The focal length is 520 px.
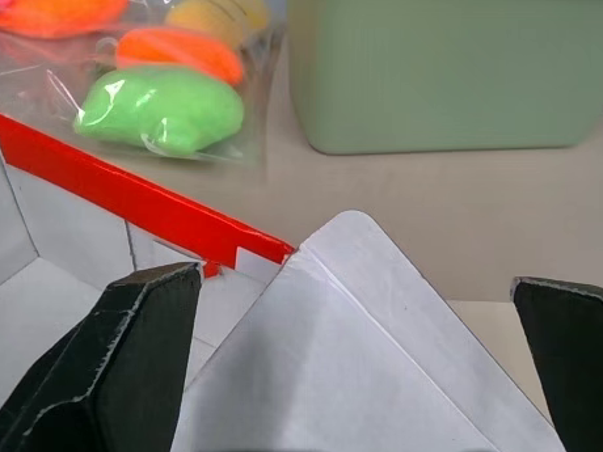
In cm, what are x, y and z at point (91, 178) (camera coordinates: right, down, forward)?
(-8.2, -1.8, 20.7)

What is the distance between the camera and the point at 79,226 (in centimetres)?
23.1

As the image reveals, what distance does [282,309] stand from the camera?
144mm

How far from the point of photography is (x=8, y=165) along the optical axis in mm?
232

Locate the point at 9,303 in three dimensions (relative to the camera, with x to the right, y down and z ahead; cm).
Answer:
(-13.4, 3.6, 24.1)

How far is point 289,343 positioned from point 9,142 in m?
0.157

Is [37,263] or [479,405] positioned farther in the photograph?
[37,263]

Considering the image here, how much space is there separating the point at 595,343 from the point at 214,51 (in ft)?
1.262

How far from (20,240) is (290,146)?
7.44 inches

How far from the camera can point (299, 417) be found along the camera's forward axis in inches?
5.29

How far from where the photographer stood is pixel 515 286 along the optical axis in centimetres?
10.2

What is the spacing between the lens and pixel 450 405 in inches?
6.13

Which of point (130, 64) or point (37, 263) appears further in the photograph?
point (130, 64)

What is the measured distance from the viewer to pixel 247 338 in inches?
5.36

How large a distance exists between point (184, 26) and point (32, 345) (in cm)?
28.3

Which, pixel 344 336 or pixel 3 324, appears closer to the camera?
pixel 344 336

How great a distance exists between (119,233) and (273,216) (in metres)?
0.116

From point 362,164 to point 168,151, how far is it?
133 millimetres

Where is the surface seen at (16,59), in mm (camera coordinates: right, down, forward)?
(-204, -119, 386)

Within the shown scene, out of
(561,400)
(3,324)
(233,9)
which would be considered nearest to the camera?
(561,400)

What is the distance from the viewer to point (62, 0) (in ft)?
1.363

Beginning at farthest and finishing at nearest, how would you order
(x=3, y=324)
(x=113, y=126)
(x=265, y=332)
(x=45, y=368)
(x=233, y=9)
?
(x=233, y=9), (x=113, y=126), (x=3, y=324), (x=265, y=332), (x=45, y=368)

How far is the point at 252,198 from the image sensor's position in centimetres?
32.9
